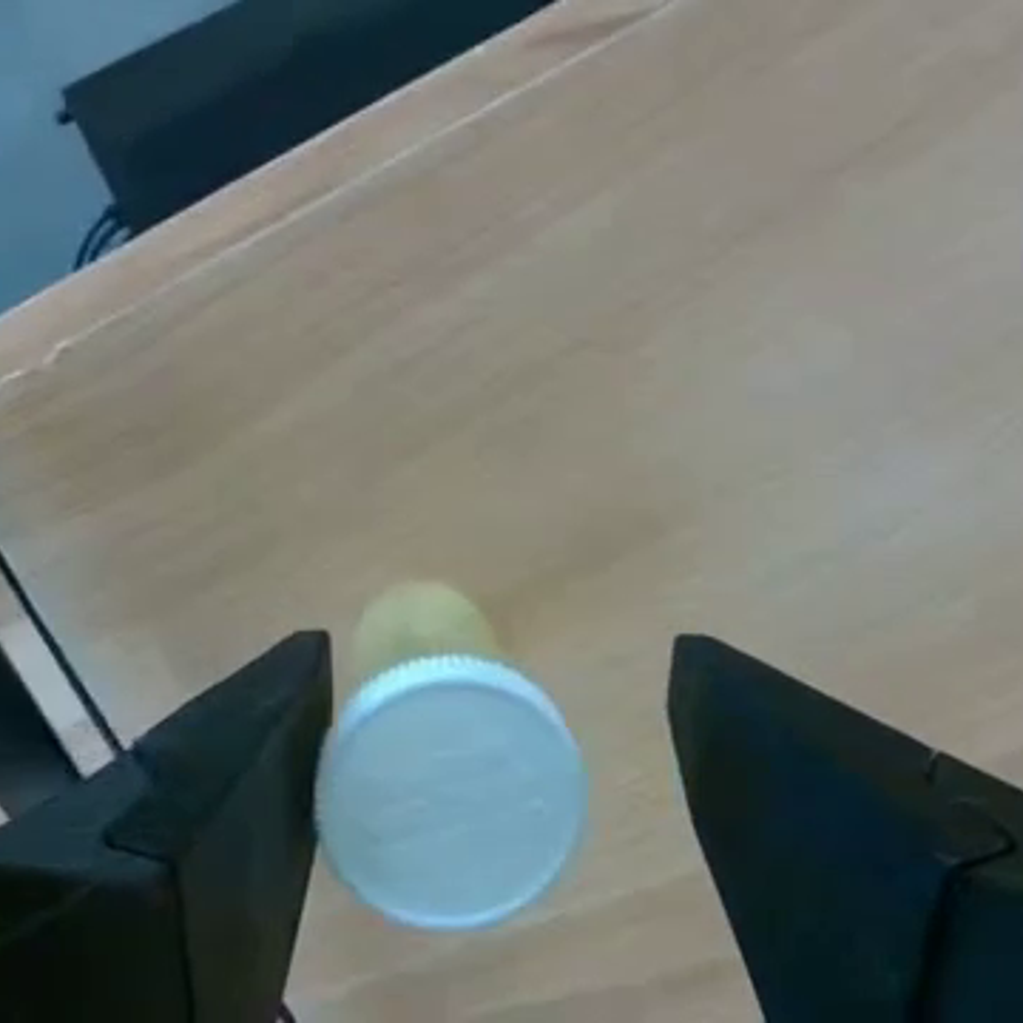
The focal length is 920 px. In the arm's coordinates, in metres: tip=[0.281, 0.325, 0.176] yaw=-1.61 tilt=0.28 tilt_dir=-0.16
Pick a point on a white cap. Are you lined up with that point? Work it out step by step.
White cap: at (450, 782)
Spot straight below the gripper: (520, 679)
Offset right in the image ≈ -0.009 m
Offset up in the image ≈ -0.005 m
Image right, in the arm's axes = (cos(yaw), sin(yaw)) = (cos(-1.61), sin(-1.61)) = (-0.039, -0.999)
Image up, in the arm's axes = (-sin(yaw), cos(yaw)) = (0.999, -0.039)
Move = offset right × image right + offset up × image up = -0.009 × (-0.039, -0.999) + (-0.005) × (0.999, -0.039) = (-0.005, 0.009) m
Goal = tip + move = (0.281, 0.325) + (-0.005, 0.009) = (0.276, 0.334) m
Distance to move = √((-0.005)² + 0.009²) = 0.010 m
Lined up (within 0.02 m)? 0.010 < 0.02, so yes
